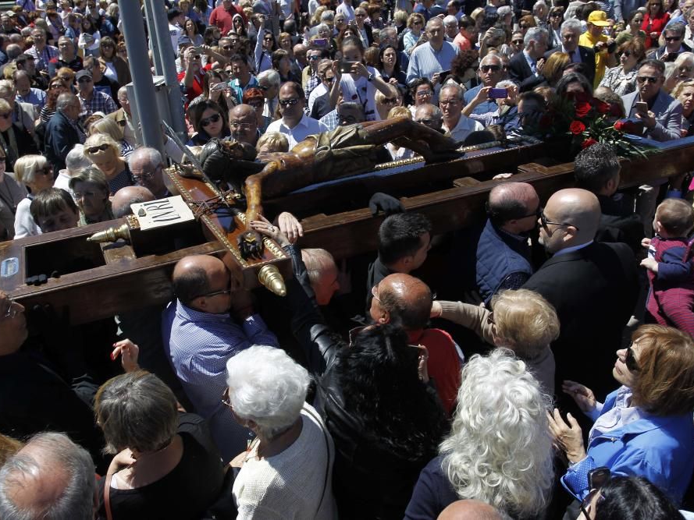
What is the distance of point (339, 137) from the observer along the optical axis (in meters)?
3.68

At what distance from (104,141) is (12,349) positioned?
98.2 inches

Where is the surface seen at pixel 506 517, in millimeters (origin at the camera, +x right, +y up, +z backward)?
(480, -777, -1804)

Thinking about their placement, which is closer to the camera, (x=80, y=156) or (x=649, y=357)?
(x=649, y=357)

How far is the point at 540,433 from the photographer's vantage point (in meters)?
1.91

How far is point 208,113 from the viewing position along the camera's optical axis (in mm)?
5275

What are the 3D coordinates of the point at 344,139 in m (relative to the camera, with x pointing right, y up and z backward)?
(-0.01, 0.74, -3.68)

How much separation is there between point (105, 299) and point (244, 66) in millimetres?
5319

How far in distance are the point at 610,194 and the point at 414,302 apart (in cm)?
196

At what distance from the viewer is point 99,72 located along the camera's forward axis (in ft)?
27.3

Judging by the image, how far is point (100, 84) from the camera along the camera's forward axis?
28.0 ft

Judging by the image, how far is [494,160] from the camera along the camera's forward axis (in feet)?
13.6

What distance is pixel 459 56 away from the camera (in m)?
7.36

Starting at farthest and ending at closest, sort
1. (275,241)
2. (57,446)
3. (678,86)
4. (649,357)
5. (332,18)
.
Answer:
(332,18) → (678,86) → (275,241) → (649,357) → (57,446)

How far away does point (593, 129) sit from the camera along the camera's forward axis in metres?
4.20

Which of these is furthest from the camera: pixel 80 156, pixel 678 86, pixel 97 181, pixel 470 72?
pixel 470 72

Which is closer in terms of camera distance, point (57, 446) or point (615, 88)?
point (57, 446)

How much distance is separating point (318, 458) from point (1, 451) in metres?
1.05

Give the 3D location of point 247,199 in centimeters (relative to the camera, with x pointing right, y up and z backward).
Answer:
(-54, 33, -324)

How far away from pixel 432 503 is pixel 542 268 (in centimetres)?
163

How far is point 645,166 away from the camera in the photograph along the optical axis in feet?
13.7

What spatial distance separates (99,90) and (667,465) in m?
7.85

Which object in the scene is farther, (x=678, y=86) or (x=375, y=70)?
(x=375, y=70)
